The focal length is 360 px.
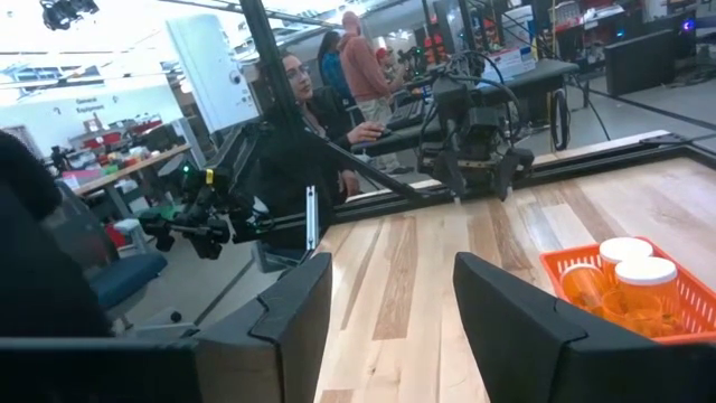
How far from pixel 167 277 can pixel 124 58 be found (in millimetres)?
2312

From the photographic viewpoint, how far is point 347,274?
0.643 m

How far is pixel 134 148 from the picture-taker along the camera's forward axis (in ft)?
10.635

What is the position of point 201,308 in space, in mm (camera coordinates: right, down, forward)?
(-1083, 718, 2475)

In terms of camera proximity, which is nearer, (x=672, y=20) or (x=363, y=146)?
(x=363, y=146)

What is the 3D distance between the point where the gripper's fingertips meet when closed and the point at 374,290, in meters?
0.475

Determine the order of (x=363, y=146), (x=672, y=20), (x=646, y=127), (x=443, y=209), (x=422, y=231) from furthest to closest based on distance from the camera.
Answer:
(x=672, y=20) > (x=646, y=127) > (x=363, y=146) > (x=443, y=209) > (x=422, y=231)

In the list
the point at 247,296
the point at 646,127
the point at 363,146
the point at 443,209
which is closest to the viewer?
the point at 443,209

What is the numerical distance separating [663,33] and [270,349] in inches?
193.14

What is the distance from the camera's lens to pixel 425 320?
470mm

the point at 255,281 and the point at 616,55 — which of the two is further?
the point at 616,55

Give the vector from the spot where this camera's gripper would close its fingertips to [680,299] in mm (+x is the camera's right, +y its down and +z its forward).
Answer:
(291, 71, 227)

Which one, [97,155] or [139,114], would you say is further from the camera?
[139,114]

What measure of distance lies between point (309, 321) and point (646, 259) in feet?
1.308

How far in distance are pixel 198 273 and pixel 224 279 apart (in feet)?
1.323

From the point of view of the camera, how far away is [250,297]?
242.8 cm

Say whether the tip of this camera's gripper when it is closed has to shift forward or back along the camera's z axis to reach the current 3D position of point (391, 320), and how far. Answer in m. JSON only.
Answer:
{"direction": "forward", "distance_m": 0.382}

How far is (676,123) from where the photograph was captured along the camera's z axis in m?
2.714

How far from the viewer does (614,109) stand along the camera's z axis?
3.514 metres

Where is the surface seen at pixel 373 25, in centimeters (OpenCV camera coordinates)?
(12.9, -171.9, 347.5)

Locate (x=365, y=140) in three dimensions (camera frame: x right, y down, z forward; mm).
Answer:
(22, -247, 1421)

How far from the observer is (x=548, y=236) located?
56.0 cm

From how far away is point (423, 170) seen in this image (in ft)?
1.998

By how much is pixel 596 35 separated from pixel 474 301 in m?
4.758

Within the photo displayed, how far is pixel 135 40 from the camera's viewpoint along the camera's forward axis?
370.2 cm

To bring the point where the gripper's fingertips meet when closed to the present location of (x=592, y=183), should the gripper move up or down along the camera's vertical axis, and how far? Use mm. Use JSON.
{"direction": "up", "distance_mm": 58}

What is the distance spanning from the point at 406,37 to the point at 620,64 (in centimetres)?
226.9
